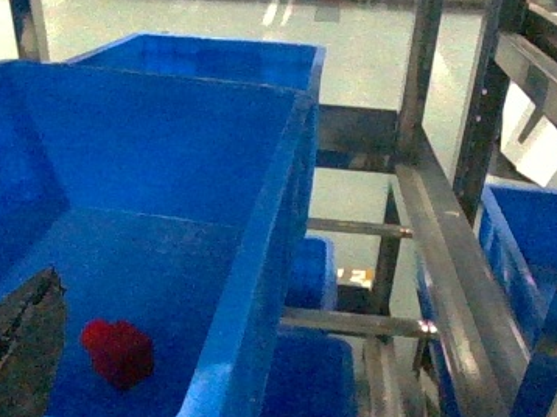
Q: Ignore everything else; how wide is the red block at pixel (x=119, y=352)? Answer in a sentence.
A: Edge to edge, the red block at pixel (x=119, y=352) spans 1.7 inches.
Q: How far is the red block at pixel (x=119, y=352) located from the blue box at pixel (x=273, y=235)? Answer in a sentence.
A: A straight line from the red block at pixel (x=119, y=352) to the blue box at pixel (x=273, y=235) would be 6.3 inches long.
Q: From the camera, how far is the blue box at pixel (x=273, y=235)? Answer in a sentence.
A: The image puts the blue box at pixel (x=273, y=235) at a depth of 14.9 inches.
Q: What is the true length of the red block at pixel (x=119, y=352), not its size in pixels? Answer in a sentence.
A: The maximum extent of the red block at pixel (x=119, y=352) is roughly 2.3 inches.
